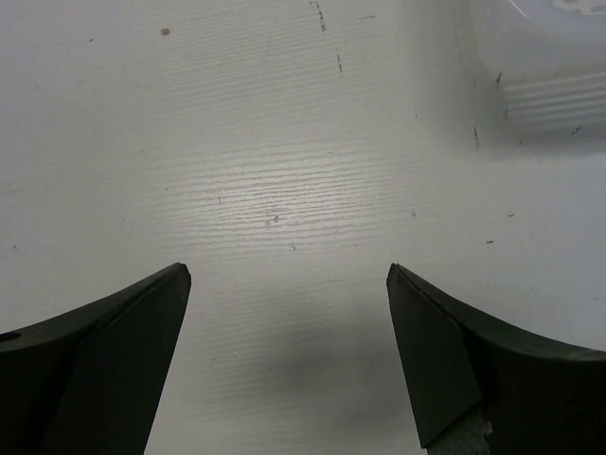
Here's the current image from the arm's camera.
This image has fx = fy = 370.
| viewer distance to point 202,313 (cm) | 24.7 |
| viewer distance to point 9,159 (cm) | 26.4 |
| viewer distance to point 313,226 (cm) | 24.6 |
